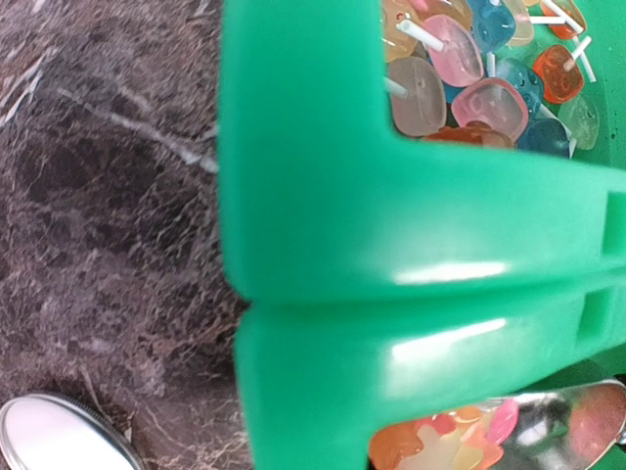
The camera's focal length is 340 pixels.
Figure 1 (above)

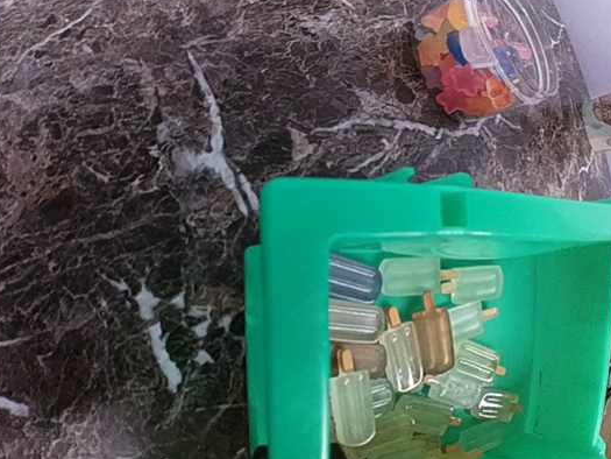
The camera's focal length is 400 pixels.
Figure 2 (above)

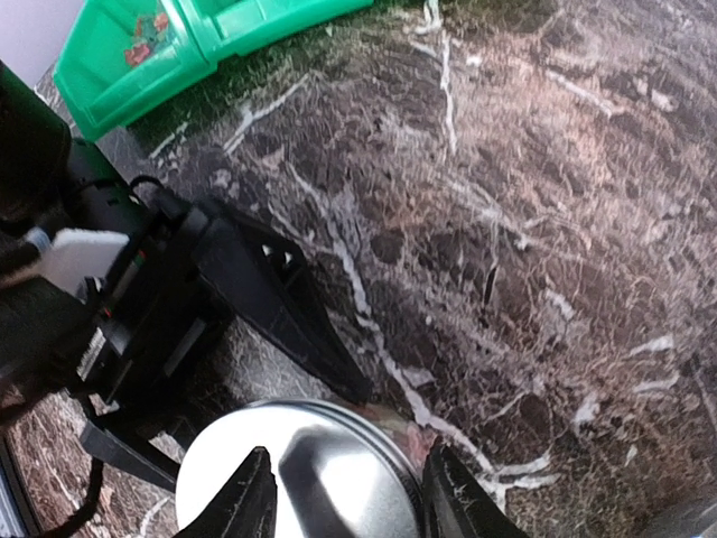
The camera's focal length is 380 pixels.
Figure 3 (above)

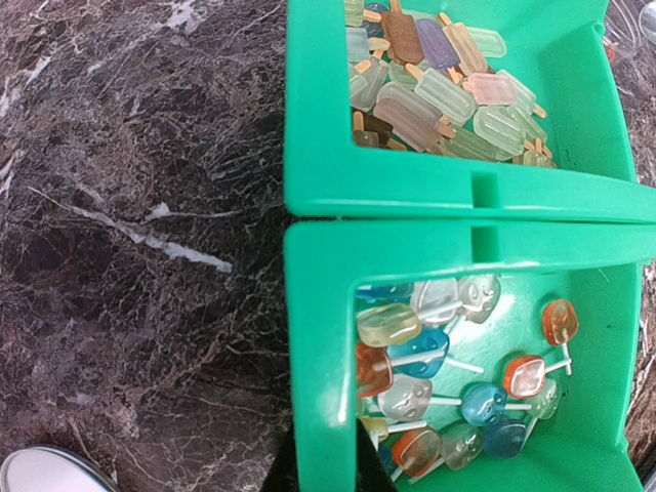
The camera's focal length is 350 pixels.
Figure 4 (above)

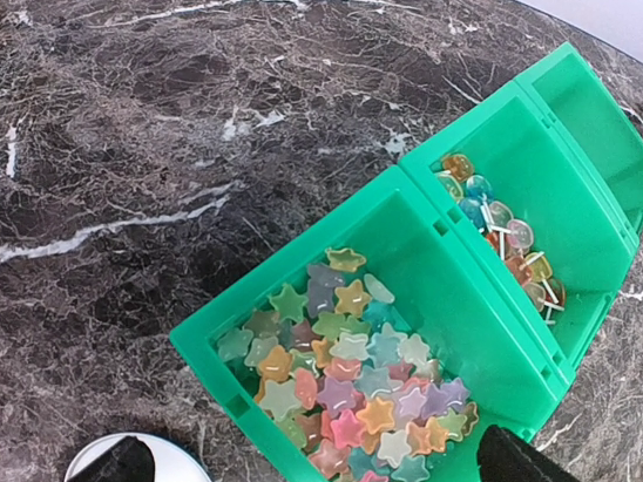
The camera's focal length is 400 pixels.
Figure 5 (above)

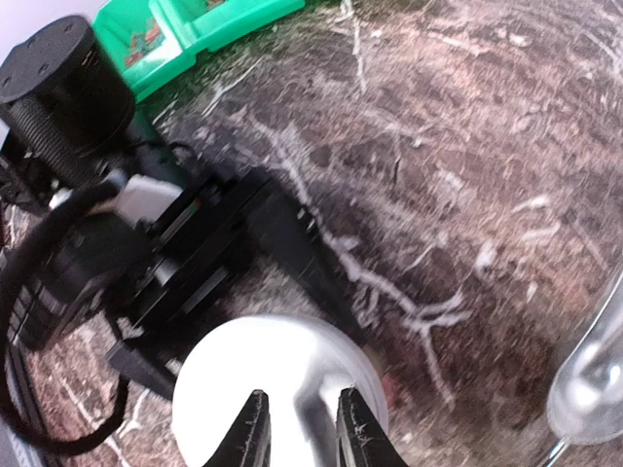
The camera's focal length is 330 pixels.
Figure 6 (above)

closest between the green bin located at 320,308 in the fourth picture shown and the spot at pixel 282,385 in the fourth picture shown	The green bin located at 320,308 in the fourth picture shown.
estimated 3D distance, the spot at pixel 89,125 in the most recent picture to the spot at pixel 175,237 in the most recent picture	7.0cm.
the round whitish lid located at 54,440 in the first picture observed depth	10.9cm.
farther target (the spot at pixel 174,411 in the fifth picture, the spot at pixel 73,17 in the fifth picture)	The spot at pixel 73,17 in the fifth picture.
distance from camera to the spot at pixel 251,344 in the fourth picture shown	14.9cm.
